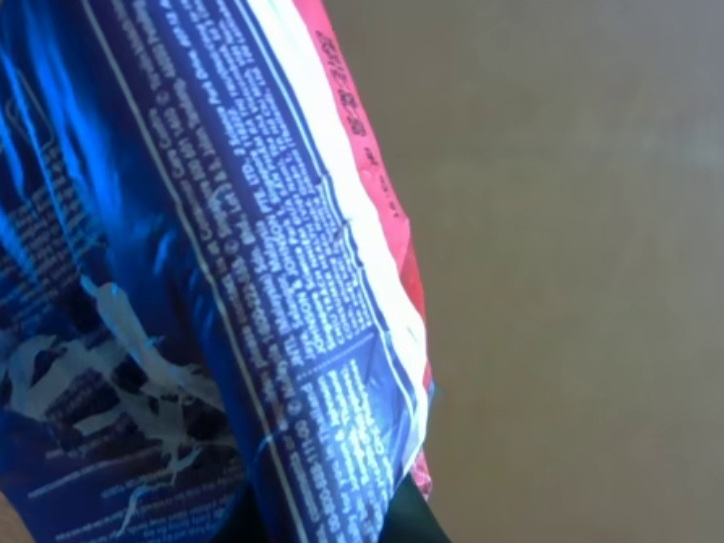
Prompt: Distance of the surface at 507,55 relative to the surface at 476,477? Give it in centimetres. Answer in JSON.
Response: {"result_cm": 39.5}

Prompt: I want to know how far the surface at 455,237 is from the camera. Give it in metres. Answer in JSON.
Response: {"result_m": 0.283}

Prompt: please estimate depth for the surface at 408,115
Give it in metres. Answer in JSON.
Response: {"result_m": 0.229}

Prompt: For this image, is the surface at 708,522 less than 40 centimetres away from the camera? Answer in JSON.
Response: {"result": false}

